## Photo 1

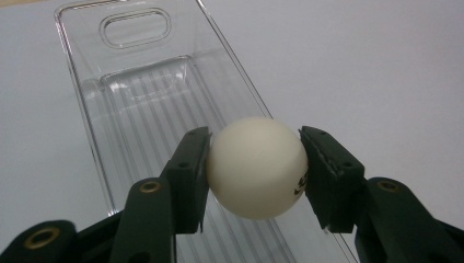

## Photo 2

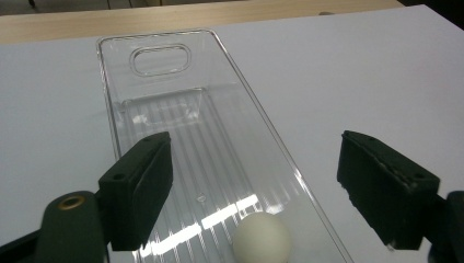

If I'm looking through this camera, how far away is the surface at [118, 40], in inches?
7.5 inches

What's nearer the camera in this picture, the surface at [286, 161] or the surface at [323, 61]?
the surface at [286, 161]

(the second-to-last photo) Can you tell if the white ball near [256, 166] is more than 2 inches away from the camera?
yes

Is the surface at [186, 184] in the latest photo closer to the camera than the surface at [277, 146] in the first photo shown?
no

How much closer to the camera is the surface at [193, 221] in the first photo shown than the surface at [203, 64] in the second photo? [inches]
6.6 inches

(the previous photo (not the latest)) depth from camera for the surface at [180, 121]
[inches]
8.6 inches

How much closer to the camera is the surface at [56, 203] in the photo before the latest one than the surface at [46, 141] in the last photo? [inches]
1.3 inches

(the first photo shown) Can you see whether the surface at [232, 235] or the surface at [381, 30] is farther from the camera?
the surface at [381, 30]

